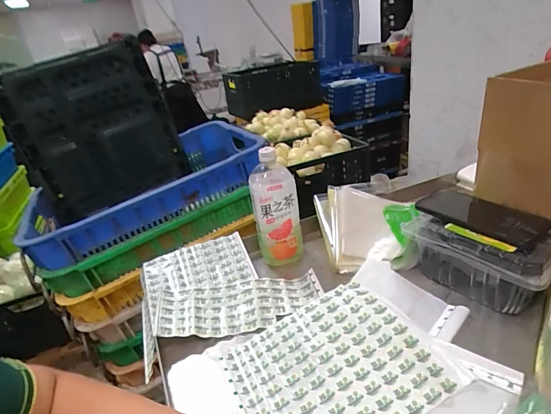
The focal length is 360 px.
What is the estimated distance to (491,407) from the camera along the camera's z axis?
397 mm

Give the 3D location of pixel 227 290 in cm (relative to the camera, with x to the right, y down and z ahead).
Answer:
(-8.2, 14.4, 61.2)

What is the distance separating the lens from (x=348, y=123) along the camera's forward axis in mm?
2747

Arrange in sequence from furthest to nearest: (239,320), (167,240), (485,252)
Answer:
(167,240) → (239,320) → (485,252)

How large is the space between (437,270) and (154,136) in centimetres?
83.5

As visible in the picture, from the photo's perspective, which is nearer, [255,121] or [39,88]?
[39,88]

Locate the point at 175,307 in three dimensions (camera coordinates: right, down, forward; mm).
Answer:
(-161, 162, 571)

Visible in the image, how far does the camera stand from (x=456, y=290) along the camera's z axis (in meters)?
0.566

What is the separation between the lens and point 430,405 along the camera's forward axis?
40.6 centimetres

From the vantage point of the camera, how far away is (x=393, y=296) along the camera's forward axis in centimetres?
54.0

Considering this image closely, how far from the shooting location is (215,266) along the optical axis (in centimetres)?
65.8

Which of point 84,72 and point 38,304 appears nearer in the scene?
point 84,72

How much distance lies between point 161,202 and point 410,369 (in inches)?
23.11

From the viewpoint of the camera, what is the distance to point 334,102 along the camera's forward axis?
8.750 feet

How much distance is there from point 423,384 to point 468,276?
22.2 cm

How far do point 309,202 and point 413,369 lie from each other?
1.120m

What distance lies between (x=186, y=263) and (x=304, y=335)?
0.273m

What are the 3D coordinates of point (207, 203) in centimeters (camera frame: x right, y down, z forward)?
(-16.0, -0.8, 84.2)

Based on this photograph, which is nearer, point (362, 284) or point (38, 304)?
point (362, 284)

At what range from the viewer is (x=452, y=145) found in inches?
57.12

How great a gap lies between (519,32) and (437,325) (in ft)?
3.294

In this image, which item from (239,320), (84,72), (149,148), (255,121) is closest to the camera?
(239,320)

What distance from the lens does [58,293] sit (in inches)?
31.21
